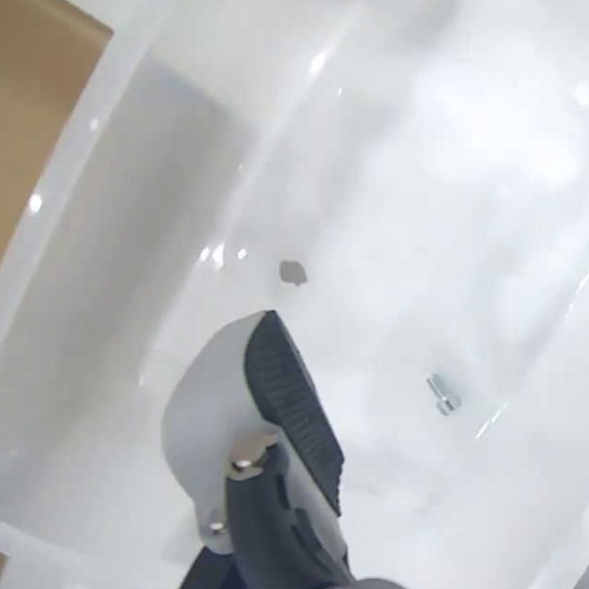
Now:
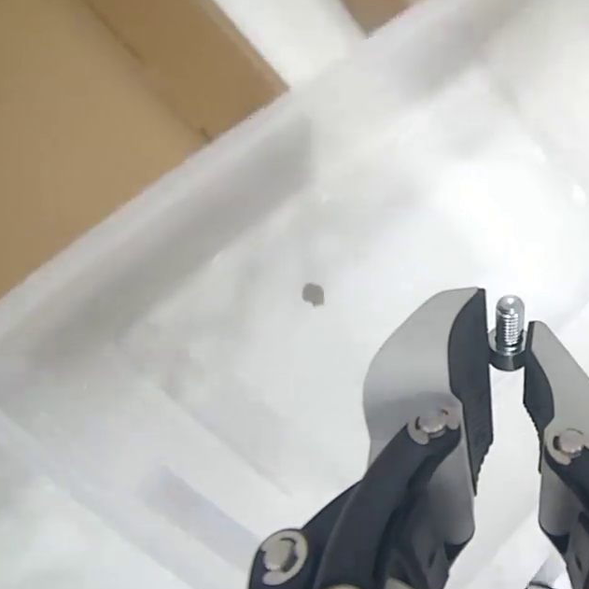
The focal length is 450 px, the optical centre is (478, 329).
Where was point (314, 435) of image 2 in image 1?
[341, 419]
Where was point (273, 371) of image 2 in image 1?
hidden
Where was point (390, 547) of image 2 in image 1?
on the gripper
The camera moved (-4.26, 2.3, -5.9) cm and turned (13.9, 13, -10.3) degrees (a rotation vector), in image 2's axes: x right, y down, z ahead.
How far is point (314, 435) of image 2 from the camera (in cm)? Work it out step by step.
Match in image 1: (341, 419)
Lens distortion: small
With the camera's turn undone = (341, 419) rotated by (-13.9, -13, 10.3) degrees = (173, 516)
Shift in x = 173 - 314 = -141 px
Pixels from centre = 173 - 478 = -305 px
Depth = (focal length × move right - pixels from centre × move ahead) / shift = (450 × (-4.26) - (-305) × (-5.9)) / (-141) = (-1917 - 1799.5) / (-141) = -3716.5 / (-141) = 26.4 cm
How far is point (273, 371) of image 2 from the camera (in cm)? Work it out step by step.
Match in image 1: hidden, so can't triangulate
Depth by eye ≈ 25.2 cm
